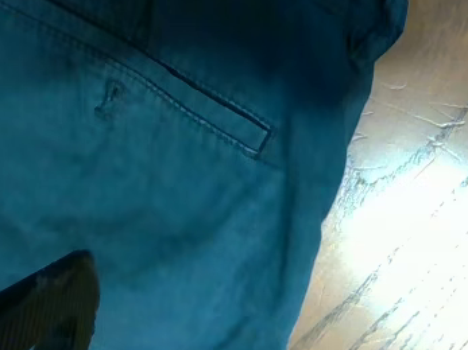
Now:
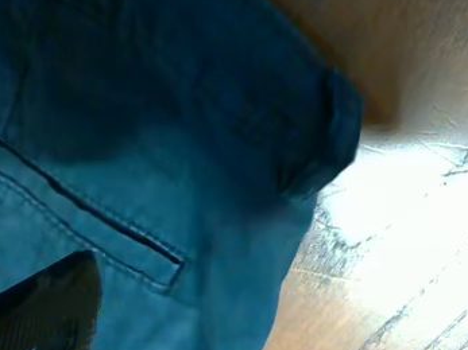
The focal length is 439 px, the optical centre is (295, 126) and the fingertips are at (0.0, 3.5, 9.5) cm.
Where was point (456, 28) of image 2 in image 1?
[452, 16]
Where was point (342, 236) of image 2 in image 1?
[363, 175]
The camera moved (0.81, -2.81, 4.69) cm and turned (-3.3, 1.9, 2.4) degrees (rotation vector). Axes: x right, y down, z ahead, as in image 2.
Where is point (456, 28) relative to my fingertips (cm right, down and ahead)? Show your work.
Match in image 1: (452, 16)
Lens distortion: small
With the camera's turn undone = (452, 16) rotated by (3.3, -1.9, -2.4) degrees = (433, -16)
Parallax in y = -16 − 28 = -44 px
Pixels from centre = -16 − 126 = -142 px
Depth = (focal length × move down − pixels from centre × move ahead) / parallax = (439 × (-2.81) − (-142) × 4.69) / (-44) = (-1233.59 − (-665.98)) / (-44) = -567.61 / (-44) = 12.9 cm
Right of the camera = (x − centre x) × depth / focal length = (456 − 295) × 12.9 / 439 = 4.7 cm
Down from the camera = (y − centre y) × depth / focal length = (28 − 126) × 12.9 / 439 = -2.9 cm
From the fingertips = (right, down, depth) − fingertips = (4.7, -2.9, 12.9) − (0.0, 3.5, 9.5) = (4.7, -6.4, 3.4) cm
Between the fingers? no
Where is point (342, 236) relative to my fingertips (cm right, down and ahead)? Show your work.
Match in image 1: (363, 175)
Lens distortion: small
With the camera's turn undone = (363, 175) rotated by (3.3, -1.9, -2.4) degrees = (349, 147)
Parallax in y = 147 − 236 = -89 px
Pixels from centre = 147 − 126 = 21 px
Depth = (focal length × move down − pixels from centre × move ahead) / parallax = (439 × (-2.81) − 21 × 4.69) / (-89) = (-1233.59 − 98.49) / (-89) = -1332.08 / (-89) = 15.0 cm
Right of the camera = (x − centre x) × depth / focal length = (342 − 295) × 15.0 / 439 = 1.6 cm
Down from the camera = (y − centre y) × depth / focal length = (236 − 126) × 15.0 / 439 = 3.8 cm
From the fingertips = (right, down, depth) − fingertips = (1.6, 3.8, 15.0) − (0.0, 3.5, 9.5) = (1.6, 0.3, 5.5) cm
Between the fingers? no
